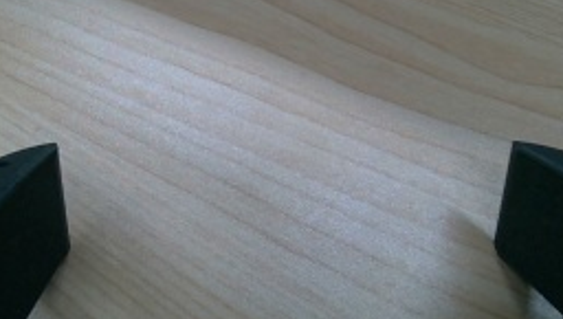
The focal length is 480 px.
Q1. The surface at (122,144) is less than 280 mm from camera, true?
A1. yes

Q2. From the surface at (520,106), how far is the surface at (416,183) in mm? Digits only.
A2. 47

Q3. how far the surface at (297,148) from the surface at (509,148)
Use mm. Digits only.
A3. 62

